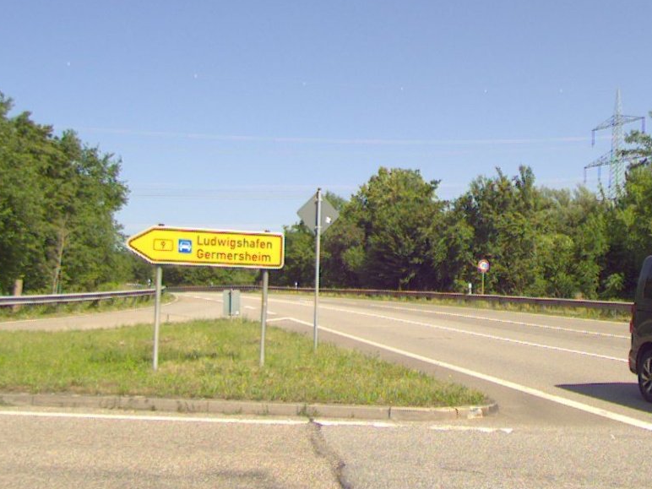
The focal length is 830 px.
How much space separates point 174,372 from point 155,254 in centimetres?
168

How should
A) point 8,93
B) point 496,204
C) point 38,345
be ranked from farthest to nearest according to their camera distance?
point 496,204
point 8,93
point 38,345

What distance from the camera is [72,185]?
7124 centimetres

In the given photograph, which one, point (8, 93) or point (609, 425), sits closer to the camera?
point (609, 425)

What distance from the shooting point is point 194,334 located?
54.6ft

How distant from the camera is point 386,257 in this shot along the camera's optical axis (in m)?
67.9

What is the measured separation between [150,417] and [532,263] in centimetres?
4079

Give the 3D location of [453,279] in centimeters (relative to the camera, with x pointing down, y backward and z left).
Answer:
(234, -5622, -875)

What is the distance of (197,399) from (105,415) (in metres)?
1.09

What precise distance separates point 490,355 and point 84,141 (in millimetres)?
71043

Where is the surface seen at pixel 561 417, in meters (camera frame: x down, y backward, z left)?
(1.78, -8.70, -2.53)

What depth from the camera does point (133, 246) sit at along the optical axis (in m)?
12.1

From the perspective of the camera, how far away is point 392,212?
6829cm

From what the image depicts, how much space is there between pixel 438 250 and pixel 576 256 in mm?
16101

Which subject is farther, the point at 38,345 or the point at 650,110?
the point at 650,110

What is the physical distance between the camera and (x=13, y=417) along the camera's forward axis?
28.0 feet

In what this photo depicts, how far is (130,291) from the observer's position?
139 feet

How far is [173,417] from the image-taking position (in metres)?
8.50

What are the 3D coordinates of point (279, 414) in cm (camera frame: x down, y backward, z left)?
(172, -872, 48)

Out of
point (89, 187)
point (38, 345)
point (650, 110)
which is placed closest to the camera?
point (38, 345)

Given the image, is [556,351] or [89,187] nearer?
[556,351]

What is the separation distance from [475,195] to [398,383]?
46.9 m

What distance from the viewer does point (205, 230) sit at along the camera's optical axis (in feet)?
40.5
